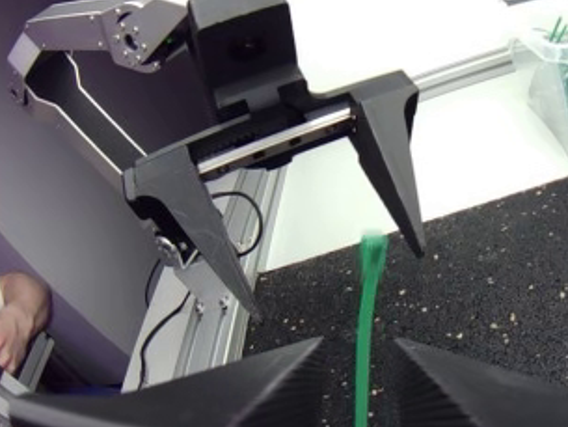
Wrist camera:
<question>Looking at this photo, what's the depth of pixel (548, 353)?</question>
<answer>The z-distance from the camera to pixel (548, 353) is 10.9 inches.</answer>
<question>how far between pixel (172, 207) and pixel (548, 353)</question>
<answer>The 3D distance between pixel (172, 207) and pixel (548, 353) comes to 11.7 inches.</answer>
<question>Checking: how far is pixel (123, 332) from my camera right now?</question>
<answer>The camera sees pixel (123, 332) at a depth of 62.5 inches.</answer>
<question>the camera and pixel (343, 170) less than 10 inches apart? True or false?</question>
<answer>False</answer>
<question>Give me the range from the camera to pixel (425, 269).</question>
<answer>The camera is separated from pixel (425, 269) by 16.5 inches.</answer>
